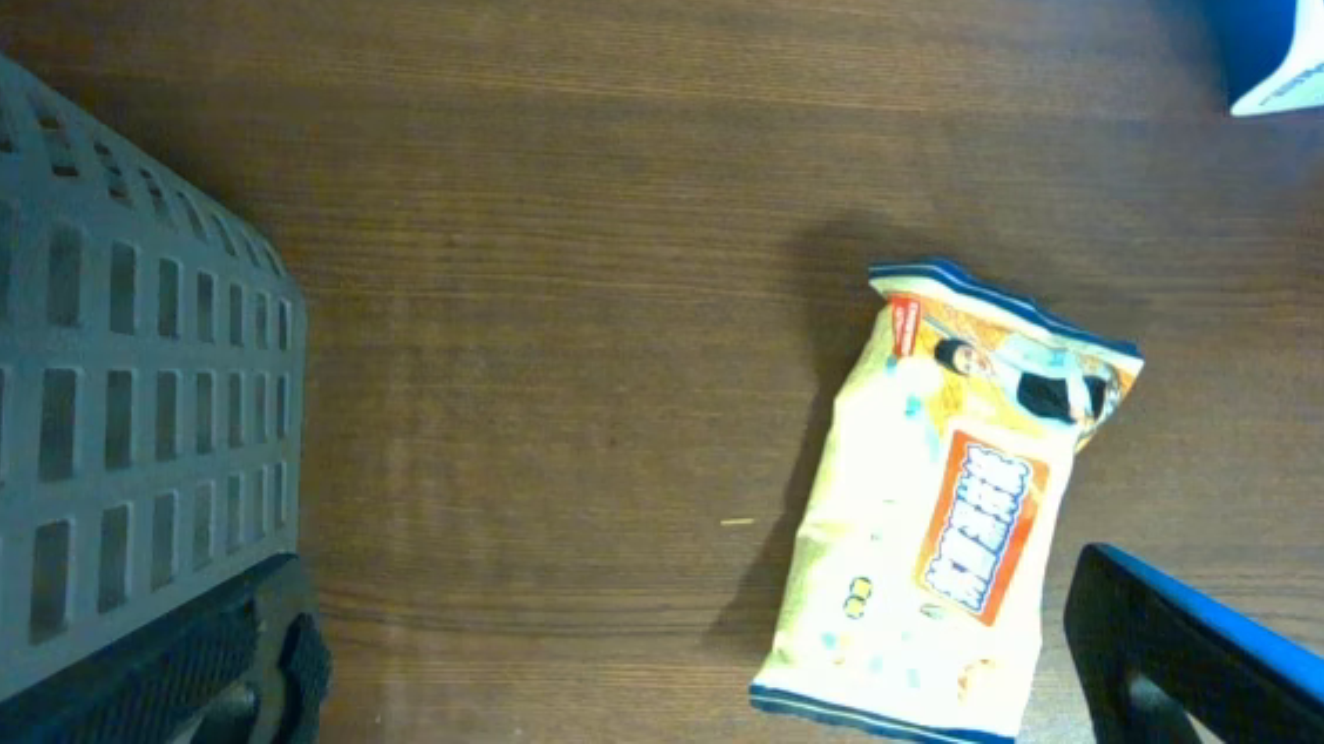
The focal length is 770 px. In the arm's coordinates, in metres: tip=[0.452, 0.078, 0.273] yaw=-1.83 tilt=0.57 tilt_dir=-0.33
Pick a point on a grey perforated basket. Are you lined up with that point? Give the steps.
Grey perforated basket: at (123, 301)
Where the gripper would land: (671, 456)
Gap right in the picture ≈ -0.150 m
Gap up in the picture ≈ 0.049 m
Picture right, in the arm's axes = (cos(yaw), sin(yaw)) = (cos(-1.83), sin(-1.83)) = (-0.256, -0.967)
Picture up, in the arm's axes = (-sin(yaw), cos(yaw)) = (0.967, -0.256)
Move = gap right · picture right + gap up · picture up = -0.150 · (-0.256, -0.967) + 0.049 · (0.967, -0.256) = (0.086, 0.133) m
New position = tip + move = (0.452, 0.078) + (0.086, 0.133) = (0.538, 0.211) m
Distance to move = √(0.086² + 0.133²) = 0.158 m
Lined up (within 0.02 m)? 0.158 ≥ 0.02, so no
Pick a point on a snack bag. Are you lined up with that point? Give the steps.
Snack bag: at (984, 388)
Where the gripper would land: (671, 456)
Gap right in the picture ≈ 0.138 m
Gap up in the picture ≈ 0.033 m
Picture right, in the arm's axes = (cos(yaw), sin(yaw)) = (cos(-1.83), sin(-1.83)) = (-0.256, -0.967)
Picture up, in the arm's axes = (-sin(yaw), cos(yaw)) = (0.967, -0.256)
Move = gap right · picture right + gap up · picture up = 0.138 · (-0.256, -0.967) + 0.033 · (0.967, -0.256) = (-0.003, -0.142) m
New position = tip + move = (0.452, 0.078) + (-0.003, -0.142) = (0.449, -0.064) m
Distance to move = √((-0.003)² + (-0.142)²) = 0.142 m
Lined up (within 0.02 m)? 0.142 ≥ 0.02, so no
